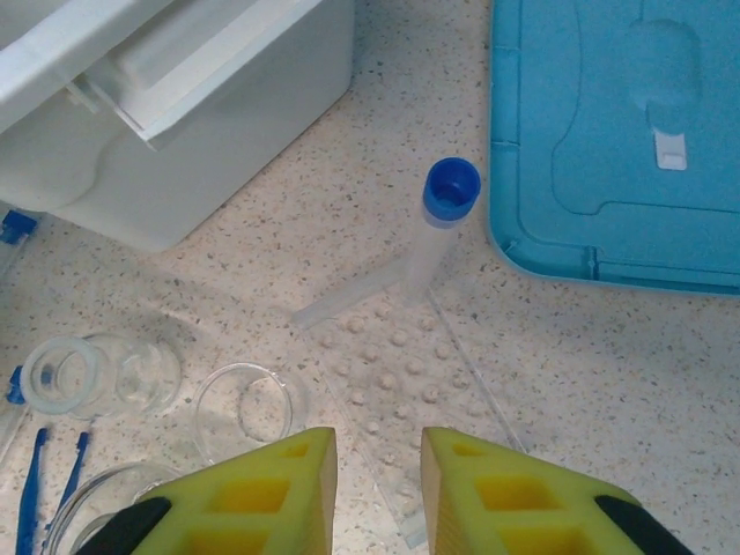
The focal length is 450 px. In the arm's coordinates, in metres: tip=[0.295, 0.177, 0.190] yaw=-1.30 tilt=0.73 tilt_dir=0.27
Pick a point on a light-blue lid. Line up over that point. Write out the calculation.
Light-blue lid: pixel (615, 112)
Going straight down, the gripper lands at: (377, 423)
Error right in the image ≈ 0.165 m
Error up in the image ≈ 0.200 m
Image right, in the arm's axes = (cos(yaw), sin(yaw)) = (cos(-1.30), sin(-1.30)) = (0.267, -0.964)
Image up, in the arm's axes = (-sin(yaw), cos(yaw)) = (0.964, 0.267)
Move = error right × image right + error up × image up = 0.165 × (0.267, -0.964) + 0.200 × (0.964, 0.267) = (0.237, -0.106) m
Goal = tip + move = (0.295, 0.177) + (0.237, -0.106) = (0.532, 0.071) m
Distance to move = √(0.237² + (-0.106)²) = 0.260 m
Already lined up (within 0.02 m)? 0.260 ≥ 0.02, so no
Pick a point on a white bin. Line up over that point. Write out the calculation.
White bin: pixel (145, 106)
Going straight down, the gripper lands at: (377, 423)
Error right in the image ≈ -0.081 m
Error up in the image ≈ 0.112 m
Image right, in the arm's axes = (cos(yaw), sin(yaw)) = (cos(-1.30), sin(-1.30)) = (0.267, -0.964)
Image up, in the arm's axes = (-sin(yaw), cos(yaw)) = (0.964, 0.267)
Move = error right × image right + error up × image up = -0.081 × (0.267, -0.964) + 0.112 × (0.964, 0.267) = (0.086, 0.108) m
Goal = tip + move = (0.295, 0.177) + (0.086, 0.108) = (0.381, 0.285) m
Distance to move = √(0.086² + 0.108²) = 0.138 m
Already lined up (within 0.02 m)? 0.138 ≥ 0.02, so no
